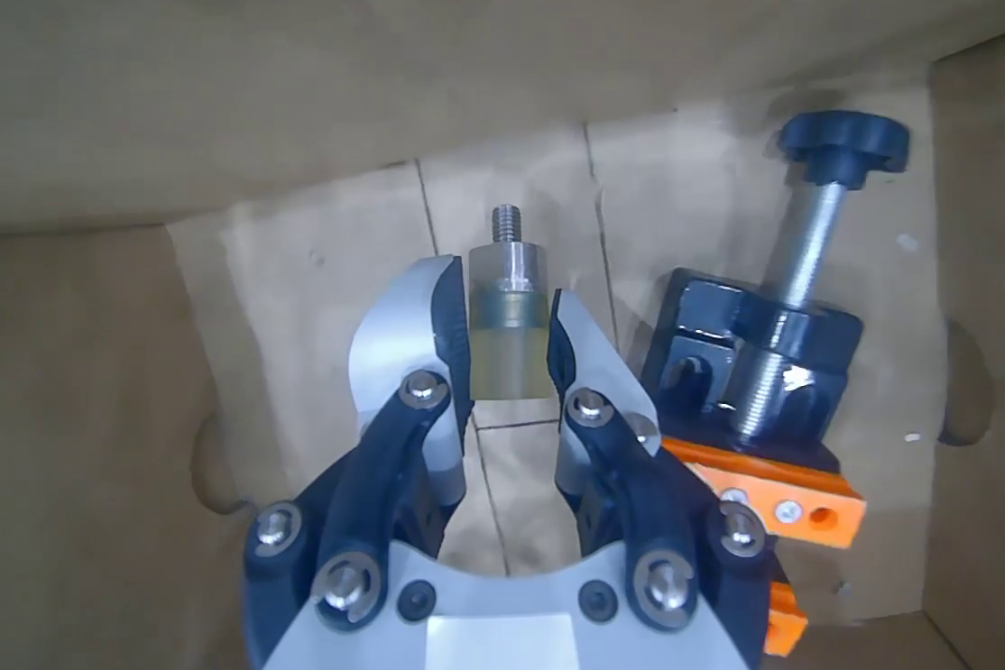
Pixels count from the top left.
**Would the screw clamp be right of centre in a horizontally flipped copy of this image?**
no

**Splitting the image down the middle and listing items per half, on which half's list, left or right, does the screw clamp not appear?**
left

